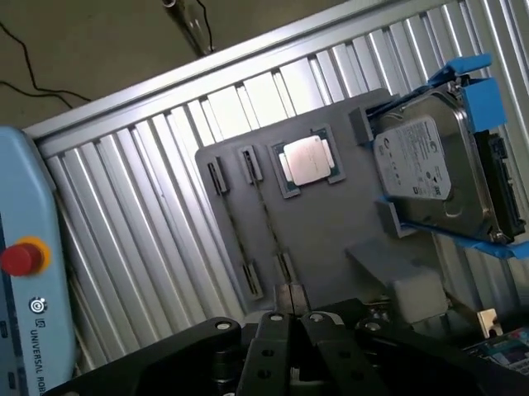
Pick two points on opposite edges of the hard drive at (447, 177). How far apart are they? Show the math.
True size ≈ 10.1 cm
Endpoints: (418, 94), (468, 236)
Size in the image = sqrt((468 - 418)^2 + (236 - 94)^2) = 151 px
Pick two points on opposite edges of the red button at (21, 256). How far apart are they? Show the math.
True size ≈ 2.8 cm
Endpoints: (19, 243), (24, 274)
Size in the image = sqrt((24 - 19)^2 + (274 - 243)^2) = 31 px
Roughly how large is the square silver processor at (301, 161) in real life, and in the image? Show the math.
True size ≈ 4.8 cm
Endpoints: (283, 168), (330, 152)
Size in the image = sqrt((330 - 283)^2 + (168 - 152)^2) = 50 px
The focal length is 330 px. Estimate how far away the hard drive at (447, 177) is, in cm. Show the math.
Distance = focal length * true size / size in the image = 330 * 10.1 / 151 = 22.1 cm
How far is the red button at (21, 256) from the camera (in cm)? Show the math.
Distance = focal length * true size / size in the image = 330 * 2.8 / 31 = 29.8 cm
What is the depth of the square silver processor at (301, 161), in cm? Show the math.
Distance = focal length * true size / size in the image = 330 * 4.8 / 50 = 31.7 cm
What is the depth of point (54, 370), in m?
0.320
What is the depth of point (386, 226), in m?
0.324
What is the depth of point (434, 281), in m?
0.200
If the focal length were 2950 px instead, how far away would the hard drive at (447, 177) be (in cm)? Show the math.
Distance = focal length * true size / size in the image = 2950 * 10.1 / 151 = 197.3 cm
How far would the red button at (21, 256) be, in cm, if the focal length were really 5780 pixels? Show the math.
Distance = focal length * true size / size in the image = 5780 * 2.8 / 31 = 522.1 cm
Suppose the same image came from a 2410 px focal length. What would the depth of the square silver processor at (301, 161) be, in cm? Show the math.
Distance = focal length * true size / size in the image = 2410 * 4.8 / 50 = 231.4 cm
